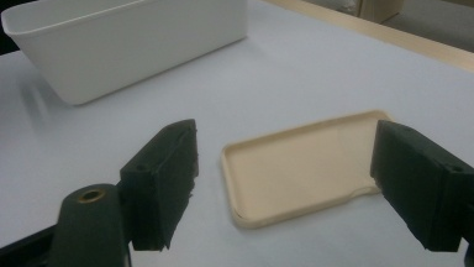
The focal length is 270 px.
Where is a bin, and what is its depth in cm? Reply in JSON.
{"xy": [130, 29], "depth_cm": 29.7}
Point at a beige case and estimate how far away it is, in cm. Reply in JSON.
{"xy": [303, 168], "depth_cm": 23.1}
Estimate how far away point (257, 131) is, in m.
0.269
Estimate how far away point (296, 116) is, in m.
0.281
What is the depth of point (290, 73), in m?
0.340
